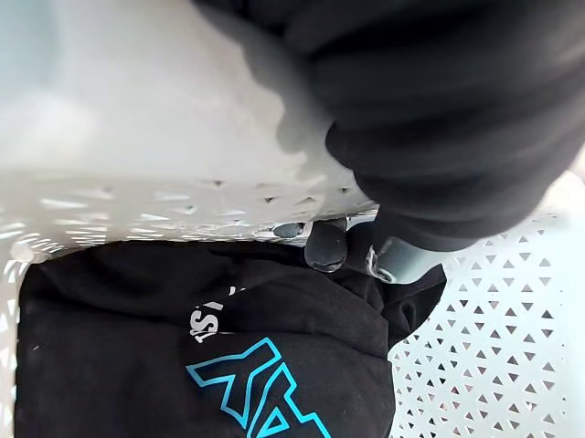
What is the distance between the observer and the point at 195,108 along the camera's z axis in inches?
2.06

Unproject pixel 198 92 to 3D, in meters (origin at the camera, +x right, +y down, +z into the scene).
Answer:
(-0.018, -0.025, 0.050)

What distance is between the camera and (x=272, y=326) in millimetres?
181

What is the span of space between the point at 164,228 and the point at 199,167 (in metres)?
0.078

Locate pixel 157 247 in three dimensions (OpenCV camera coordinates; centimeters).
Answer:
(-8.8, 1.1, 17.1)

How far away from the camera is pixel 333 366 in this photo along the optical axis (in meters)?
0.183

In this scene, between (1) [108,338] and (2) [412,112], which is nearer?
(2) [412,112]

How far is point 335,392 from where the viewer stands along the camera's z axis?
0.177m

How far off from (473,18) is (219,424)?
0.613ft

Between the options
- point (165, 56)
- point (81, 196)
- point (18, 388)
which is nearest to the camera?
point (165, 56)

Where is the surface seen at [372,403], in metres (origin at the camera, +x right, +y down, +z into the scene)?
(0.051, 0.122, 0.192)

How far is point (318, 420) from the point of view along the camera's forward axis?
6.57 inches

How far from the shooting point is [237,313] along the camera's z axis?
7.05 inches

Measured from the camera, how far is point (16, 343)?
141 millimetres

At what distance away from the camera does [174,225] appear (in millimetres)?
126

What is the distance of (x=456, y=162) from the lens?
5.0 cm

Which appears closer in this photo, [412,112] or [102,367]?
[412,112]

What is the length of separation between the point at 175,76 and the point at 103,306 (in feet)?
0.535

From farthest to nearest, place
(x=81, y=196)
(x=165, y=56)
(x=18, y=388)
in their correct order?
1. (x=18, y=388)
2. (x=81, y=196)
3. (x=165, y=56)

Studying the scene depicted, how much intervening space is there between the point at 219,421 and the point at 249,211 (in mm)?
120

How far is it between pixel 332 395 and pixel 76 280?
16.8 cm

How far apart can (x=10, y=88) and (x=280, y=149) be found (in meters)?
0.047
